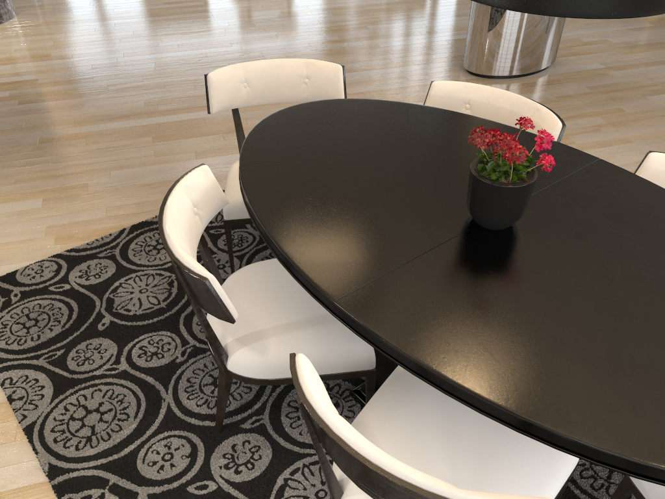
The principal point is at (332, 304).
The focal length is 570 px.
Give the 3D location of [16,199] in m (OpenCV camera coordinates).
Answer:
(-1.79, -0.59, 3.25)

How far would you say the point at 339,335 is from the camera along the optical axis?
72.0 inches

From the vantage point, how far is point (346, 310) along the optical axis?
4.70ft

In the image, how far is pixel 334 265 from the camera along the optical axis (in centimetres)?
157

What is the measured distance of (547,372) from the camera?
1.28 meters

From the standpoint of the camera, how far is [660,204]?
179cm

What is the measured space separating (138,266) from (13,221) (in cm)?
88

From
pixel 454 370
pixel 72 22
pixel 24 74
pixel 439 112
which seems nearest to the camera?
pixel 454 370

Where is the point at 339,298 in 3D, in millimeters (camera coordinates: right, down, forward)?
(19, -15, 1467)

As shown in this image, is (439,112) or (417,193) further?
(439,112)

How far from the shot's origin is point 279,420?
6.92 ft

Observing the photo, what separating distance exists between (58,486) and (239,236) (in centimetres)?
149

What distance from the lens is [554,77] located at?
458 cm

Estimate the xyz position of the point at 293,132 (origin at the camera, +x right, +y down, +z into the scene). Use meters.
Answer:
(-0.15, -0.65, 2.16)

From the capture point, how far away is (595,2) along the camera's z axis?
1050mm

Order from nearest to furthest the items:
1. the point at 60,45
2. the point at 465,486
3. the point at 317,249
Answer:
the point at 465,486
the point at 317,249
the point at 60,45

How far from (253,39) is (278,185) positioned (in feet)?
13.2

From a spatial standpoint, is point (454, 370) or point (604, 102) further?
point (604, 102)

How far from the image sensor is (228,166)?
11.6ft

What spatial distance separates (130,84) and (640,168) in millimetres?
3843

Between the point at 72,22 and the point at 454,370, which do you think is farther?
the point at 72,22

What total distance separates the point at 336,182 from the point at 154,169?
6.53ft

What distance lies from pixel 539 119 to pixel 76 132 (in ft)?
10.0
